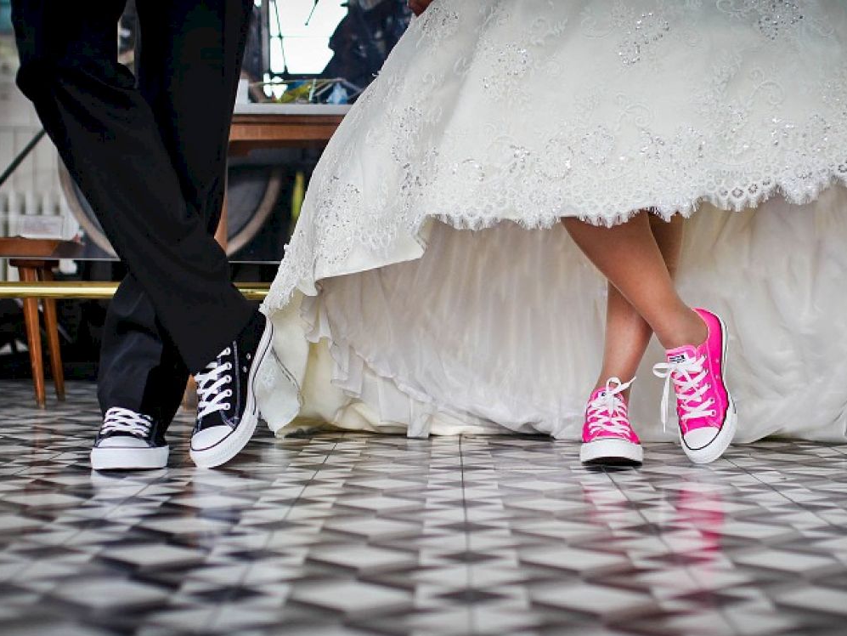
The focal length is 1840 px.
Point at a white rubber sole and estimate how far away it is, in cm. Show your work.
Location: (246, 417)
Endpoints: (215, 467), (273, 326)
Apparent size = √((273 − 215)² + (467 − 326)²) = 152 px
Physical size ≈ 23.2 cm
Depth = focal length × physical size / apparent size = 1840 × 23.2 / 152 = 280.8 cm
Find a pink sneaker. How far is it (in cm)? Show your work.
Location: (700, 393)
Endpoints: (697, 309), (704, 462)
Apparent size = √((704 − 697)² + (462 − 309)²) = 153 px
Physical size ≈ 24.0 cm
Depth = focal length × physical size / apparent size = 1840 × 24.0 / 153 = 288.6 cm
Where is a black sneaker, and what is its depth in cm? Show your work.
Location: (230, 395)
Endpoints: (204, 467), (256, 312)
Apparent size = √((256 − 204)² + (467 − 312)²) = 163 px
Physical size ≈ 25.2 cm
Depth = focal length × physical size / apparent size = 1840 × 25.2 / 163 = 284.5 cm
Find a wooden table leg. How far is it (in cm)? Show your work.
Location: (34, 337)
Endpoints: (26, 267), (41, 407)
Apparent size = √((41 − 26)² + (407 − 267)²) = 141 px
Physical size ≈ 35.0 cm
Depth = focal length × physical size / apparent size = 1840 × 35.0 / 141 = 456.7 cm
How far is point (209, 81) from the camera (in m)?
2.836
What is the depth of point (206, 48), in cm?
281.9
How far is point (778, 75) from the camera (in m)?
2.766
